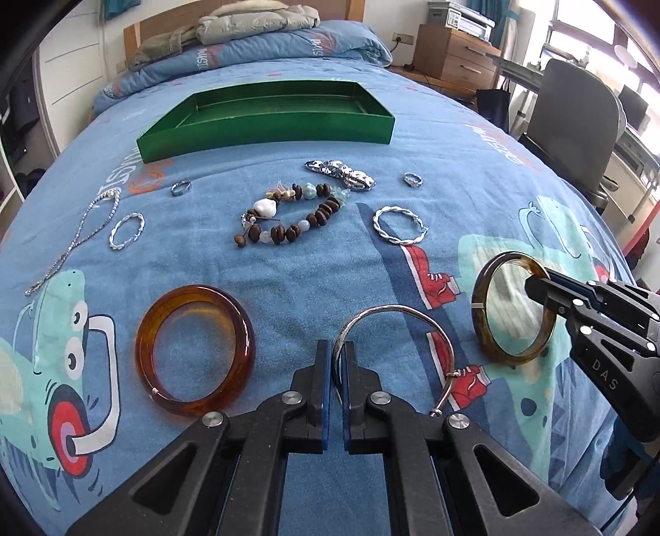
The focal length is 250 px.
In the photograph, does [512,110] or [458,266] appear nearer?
[458,266]

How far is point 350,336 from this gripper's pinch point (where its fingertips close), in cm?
1.0

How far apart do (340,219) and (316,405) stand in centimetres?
13.3

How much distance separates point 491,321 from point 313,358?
118 mm

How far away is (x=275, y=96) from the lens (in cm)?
35.3

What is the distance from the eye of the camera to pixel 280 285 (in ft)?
0.47

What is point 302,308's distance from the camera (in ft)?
0.46

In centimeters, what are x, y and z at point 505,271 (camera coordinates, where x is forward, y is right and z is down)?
(16.8, 13.3, -0.7)

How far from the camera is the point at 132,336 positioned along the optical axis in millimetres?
120

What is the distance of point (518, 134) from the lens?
4.176 feet

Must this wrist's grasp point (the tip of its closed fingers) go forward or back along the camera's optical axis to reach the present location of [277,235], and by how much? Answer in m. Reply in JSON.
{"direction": "forward", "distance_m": 0.025}

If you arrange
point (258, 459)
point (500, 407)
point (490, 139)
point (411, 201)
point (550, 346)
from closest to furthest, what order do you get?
point (258, 459) → point (500, 407) → point (550, 346) → point (411, 201) → point (490, 139)

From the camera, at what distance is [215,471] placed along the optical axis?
0.04m

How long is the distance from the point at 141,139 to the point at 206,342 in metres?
0.26

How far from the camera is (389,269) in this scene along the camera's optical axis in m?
0.15

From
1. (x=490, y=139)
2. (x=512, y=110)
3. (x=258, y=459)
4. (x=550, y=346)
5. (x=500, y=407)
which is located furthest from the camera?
(x=512, y=110)

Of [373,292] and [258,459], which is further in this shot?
[373,292]

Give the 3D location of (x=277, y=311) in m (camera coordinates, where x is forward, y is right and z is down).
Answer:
(0.137, -0.032, 0.017)

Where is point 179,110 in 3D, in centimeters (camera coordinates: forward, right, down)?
(27.5, -24.5, -26.7)

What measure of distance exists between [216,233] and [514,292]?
22.4 cm

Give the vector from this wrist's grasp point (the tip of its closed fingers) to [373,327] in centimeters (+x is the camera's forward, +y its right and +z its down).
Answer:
(0.6, 2.1, -0.9)

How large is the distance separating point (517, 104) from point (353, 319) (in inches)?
83.64

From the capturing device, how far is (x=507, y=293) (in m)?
0.16

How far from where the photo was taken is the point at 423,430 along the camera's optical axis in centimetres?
6.2

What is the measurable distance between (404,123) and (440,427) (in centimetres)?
38.1

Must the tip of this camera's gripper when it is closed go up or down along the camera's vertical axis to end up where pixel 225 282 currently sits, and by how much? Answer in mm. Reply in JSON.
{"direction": "up", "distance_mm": 34}

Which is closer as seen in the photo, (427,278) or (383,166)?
(427,278)
